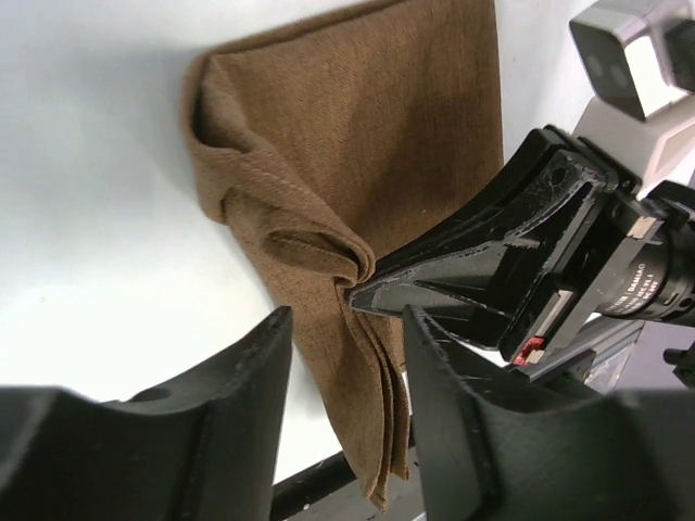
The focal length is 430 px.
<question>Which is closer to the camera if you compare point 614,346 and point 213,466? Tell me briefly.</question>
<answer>Point 213,466 is nearer.</answer>
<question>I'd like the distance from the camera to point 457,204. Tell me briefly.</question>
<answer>Maybe 27 centimetres.</answer>
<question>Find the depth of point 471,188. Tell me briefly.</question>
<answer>26 centimetres or so.</answer>
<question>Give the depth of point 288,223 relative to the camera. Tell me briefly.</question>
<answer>Estimated at 15 centimetres.</answer>
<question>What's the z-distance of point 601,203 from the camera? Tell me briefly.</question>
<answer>Roughly 16 centimetres.</answer>
